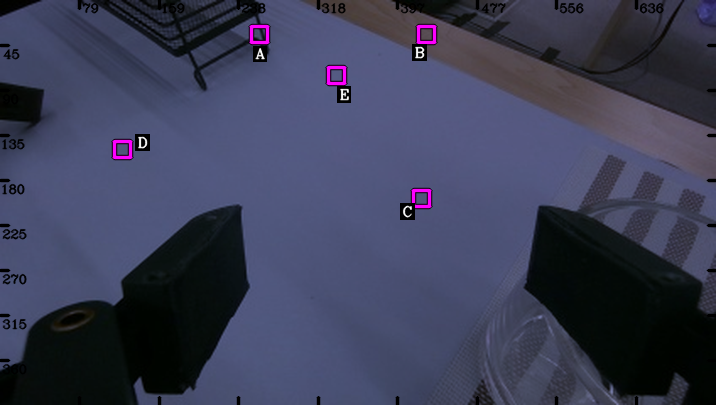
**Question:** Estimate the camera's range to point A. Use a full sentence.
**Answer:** In camera coordinates, point A has a depth of 32.1 centimetres.

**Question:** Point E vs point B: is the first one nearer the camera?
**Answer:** Yes

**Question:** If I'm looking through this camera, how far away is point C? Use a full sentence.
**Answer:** Measured from the camera, point C is 22.2 centimetres away.

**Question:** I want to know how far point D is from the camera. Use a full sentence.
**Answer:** The camera's distance to point D comes out to 24.8 centimetres.

